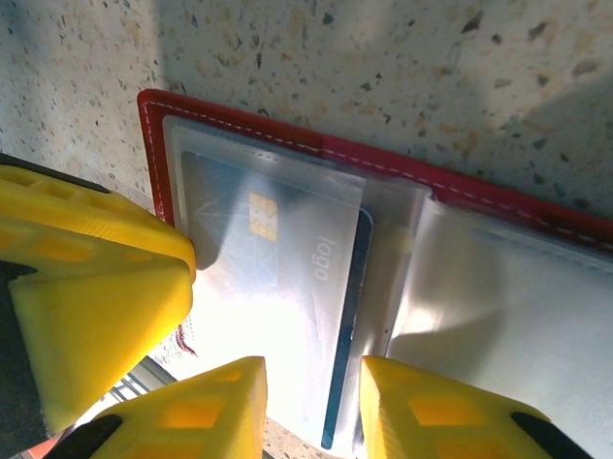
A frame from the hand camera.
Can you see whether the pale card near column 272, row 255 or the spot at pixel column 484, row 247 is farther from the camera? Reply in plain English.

Given the pale card near column 272, row 255 and the spot at pixel column 484, row 247, the farther one from the lens is the pale card near column 272, row 255.

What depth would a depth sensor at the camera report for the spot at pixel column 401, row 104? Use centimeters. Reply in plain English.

The distance between the camera and the spot at pixel column 401, row 104 comes out to 7.0 cm.

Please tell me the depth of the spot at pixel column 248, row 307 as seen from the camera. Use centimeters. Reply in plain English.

By my estimate, the spot at pixel column 248, row 307 is 11.2 cm from the camera.

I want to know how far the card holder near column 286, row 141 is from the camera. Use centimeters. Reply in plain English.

Looking through the camera, the card holder near column 286, row 141 is about 8.5 cm away.

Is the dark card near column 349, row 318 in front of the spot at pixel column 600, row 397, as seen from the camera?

No.

